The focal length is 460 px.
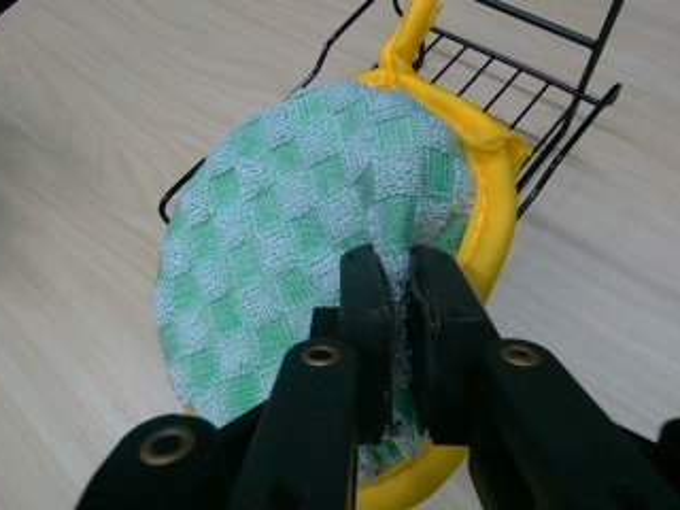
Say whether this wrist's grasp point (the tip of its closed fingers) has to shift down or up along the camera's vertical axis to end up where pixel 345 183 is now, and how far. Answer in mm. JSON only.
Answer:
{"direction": "up", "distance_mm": 26}

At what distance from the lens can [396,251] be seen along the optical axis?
105 mm

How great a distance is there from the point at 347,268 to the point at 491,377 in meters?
0.038

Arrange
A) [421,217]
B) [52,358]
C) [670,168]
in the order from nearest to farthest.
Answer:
[421,217], [670,168], [52,358]

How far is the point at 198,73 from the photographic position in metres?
0.351

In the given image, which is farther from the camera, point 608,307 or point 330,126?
point 608,307

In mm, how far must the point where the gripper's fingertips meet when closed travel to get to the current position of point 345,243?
16

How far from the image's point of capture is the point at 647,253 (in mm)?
235

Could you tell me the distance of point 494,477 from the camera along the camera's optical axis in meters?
0.067

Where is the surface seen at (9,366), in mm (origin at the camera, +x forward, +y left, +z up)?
(281, 199, -67)

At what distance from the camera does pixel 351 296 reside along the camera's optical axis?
0.084 m

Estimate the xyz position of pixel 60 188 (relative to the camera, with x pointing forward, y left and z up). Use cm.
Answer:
(33.2, 19.9, 4.8)

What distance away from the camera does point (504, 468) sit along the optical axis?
6.5 cm

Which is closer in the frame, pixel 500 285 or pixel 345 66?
pixel 500 285

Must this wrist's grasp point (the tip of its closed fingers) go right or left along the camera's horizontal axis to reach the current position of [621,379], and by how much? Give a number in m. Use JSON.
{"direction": "right", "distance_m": 0.121}

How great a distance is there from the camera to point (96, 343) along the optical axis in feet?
0.903

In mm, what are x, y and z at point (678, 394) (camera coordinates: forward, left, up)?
(207, -156, -64)

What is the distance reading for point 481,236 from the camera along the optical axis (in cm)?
12.3

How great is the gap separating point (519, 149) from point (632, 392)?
0.469ft

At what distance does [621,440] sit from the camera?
0.172 feet

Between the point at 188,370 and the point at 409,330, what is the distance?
0.078 metres

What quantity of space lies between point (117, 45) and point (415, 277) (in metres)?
0.393

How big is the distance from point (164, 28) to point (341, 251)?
0.350m

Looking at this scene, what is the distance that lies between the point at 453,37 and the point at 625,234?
0.148 m

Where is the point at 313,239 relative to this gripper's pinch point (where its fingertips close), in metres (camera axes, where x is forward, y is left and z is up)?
(0.015, 0.019, 0.011)

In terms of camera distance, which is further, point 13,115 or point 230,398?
point 13,115

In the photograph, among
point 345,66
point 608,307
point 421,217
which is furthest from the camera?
point 345,66
